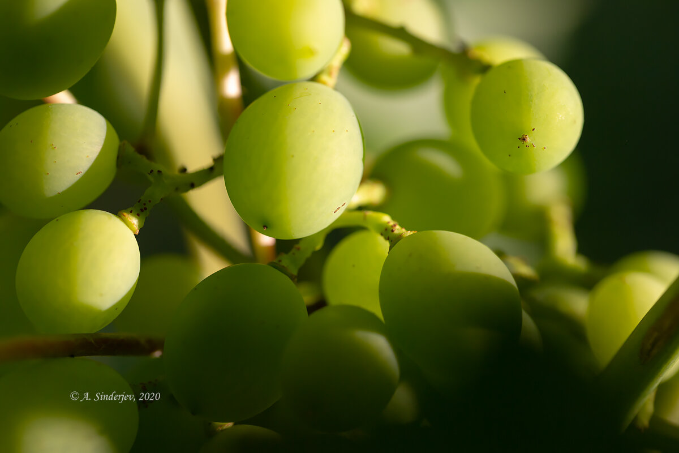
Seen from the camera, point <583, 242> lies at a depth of 5 inches.
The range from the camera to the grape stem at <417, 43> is 4 inches.
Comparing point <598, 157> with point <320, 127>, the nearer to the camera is point <320, 127>.
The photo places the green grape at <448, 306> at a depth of 3 inches.
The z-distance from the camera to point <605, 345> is 3 inches.
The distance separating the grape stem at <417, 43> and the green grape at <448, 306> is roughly 2 inches.
